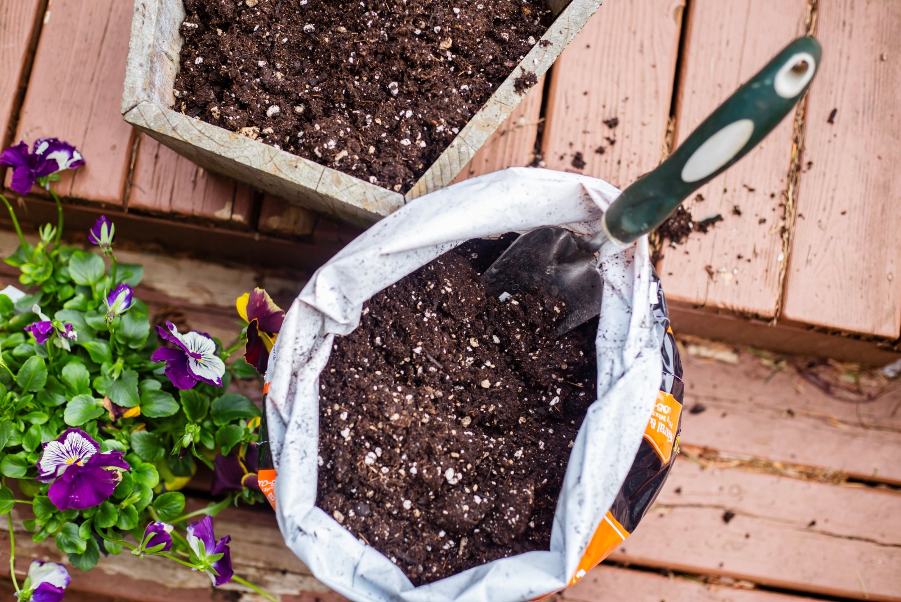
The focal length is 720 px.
Estimate the purple pansy flower @ column 79, row 470's real width, not how big it looks in the image.
A. 2.0 cm
B. 5.7 cm
C. 3.4 cm
B. 5.7 cm
Can you estimate how wide the metal trowel blade @ column 549, row 273 actually is?
A. 8.1 cm
B. 3.2 cm
C. 5.1 cm
D. 2.0 cm
A. 8.1 cm
Tell me the distance from the camera to the purple pansy flower @ column 79, row 470.
A. 47.9 cm
B. 94.0 cm
C. 24.5 cm
D. 12.5 cm
A. 47.9 cm
Roughly how far is the purple pansy flower @ column 79, row 470 from the garden trowel @ column 655, row 188 in the actual scene?
A. 87.5 cm
B. 40.8 cm
C. 19.0 cm
B. 40.8 cm
